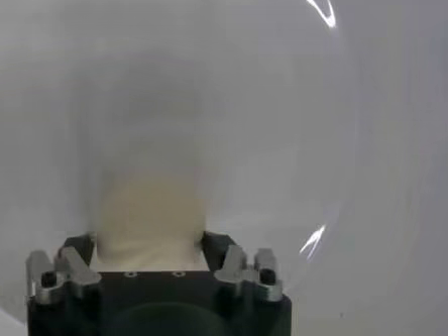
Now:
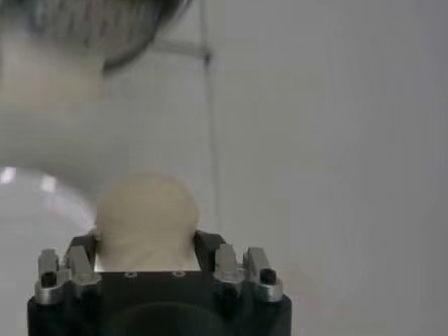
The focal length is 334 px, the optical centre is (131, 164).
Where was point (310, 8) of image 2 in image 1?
out of view
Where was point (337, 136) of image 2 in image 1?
out of view
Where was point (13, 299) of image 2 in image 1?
[181, 122]
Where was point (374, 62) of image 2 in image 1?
out of view
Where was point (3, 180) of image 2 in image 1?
out of view
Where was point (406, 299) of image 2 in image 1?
out of view
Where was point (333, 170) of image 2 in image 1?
out of view
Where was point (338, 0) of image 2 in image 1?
out of view
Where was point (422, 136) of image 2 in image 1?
out of view
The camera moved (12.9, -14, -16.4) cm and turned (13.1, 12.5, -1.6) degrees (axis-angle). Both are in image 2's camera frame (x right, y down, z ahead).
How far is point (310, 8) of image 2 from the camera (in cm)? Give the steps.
Match in image 1: out of view, so can't triangulate
Estimated depth ~ 45.6 cm
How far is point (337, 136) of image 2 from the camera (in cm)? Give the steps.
Match in image 1: out of view, so can't triangulate
Estimated depth ~ 40.9 cm
